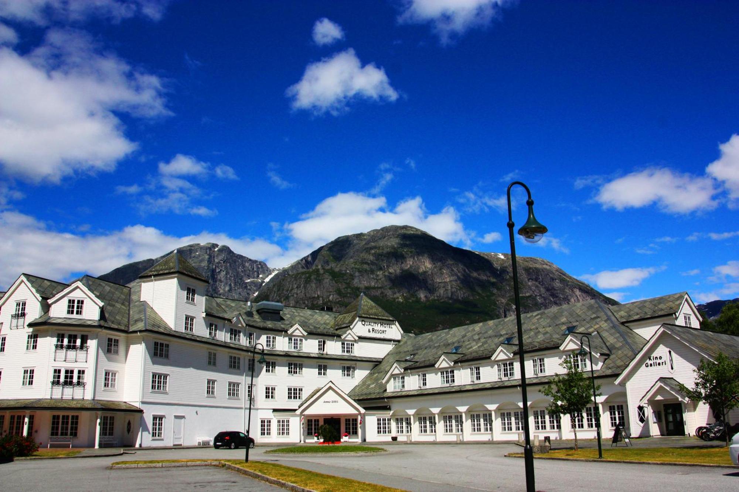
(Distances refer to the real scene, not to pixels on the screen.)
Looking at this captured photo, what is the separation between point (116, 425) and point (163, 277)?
1312 cm

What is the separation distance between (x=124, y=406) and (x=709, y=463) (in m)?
39.1

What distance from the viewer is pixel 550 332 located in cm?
5097

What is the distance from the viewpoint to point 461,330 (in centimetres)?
6250

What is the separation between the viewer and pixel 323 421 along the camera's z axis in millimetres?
59031

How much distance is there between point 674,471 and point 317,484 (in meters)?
12.2

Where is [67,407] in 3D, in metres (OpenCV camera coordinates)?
(-21.11, 11.31, 42.12)

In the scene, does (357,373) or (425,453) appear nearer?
(425,453)

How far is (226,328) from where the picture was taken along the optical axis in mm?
58250

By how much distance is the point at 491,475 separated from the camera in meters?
21.2

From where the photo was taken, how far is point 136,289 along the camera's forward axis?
5528cm

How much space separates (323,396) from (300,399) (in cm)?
626

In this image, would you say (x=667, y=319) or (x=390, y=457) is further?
(x=667, y=319)

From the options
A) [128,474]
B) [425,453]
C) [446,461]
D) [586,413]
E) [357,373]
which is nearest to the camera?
[128,474]

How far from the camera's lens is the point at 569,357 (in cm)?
4394

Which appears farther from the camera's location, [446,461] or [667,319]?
[667,319]

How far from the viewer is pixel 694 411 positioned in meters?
36.8

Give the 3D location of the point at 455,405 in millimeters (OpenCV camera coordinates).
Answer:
(7606, 14133, 53375)

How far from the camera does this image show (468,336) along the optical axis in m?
59.7

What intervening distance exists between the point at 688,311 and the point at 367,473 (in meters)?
37.6

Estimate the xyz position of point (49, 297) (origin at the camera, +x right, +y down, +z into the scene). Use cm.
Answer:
(-2549, 409, 4800)

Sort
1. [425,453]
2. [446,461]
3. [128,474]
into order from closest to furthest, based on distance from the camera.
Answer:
[128,474] < [446,461] < [425,453]

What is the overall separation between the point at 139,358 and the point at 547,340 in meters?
33.0
